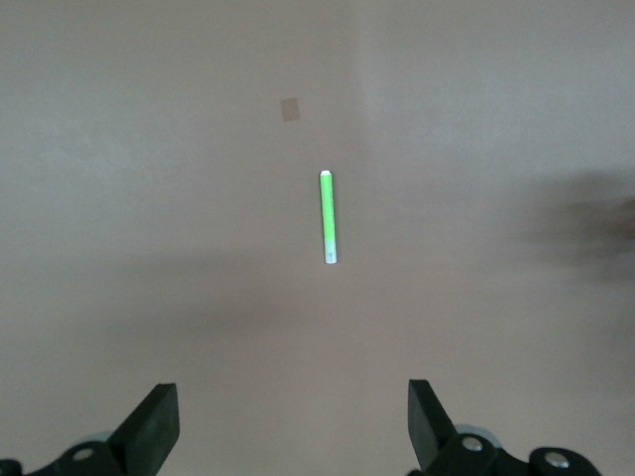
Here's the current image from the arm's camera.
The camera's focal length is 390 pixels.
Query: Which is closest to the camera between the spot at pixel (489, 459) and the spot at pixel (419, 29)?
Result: the spot at pixel (489, 459)
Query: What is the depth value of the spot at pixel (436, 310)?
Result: 22.6 inches
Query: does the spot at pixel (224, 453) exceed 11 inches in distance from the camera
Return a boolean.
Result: true
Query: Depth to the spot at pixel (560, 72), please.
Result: 20.4 inches
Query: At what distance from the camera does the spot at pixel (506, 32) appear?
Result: 20.3 inches
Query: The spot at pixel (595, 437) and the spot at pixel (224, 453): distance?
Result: 22.9 inches
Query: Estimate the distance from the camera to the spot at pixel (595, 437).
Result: 23.3 inches
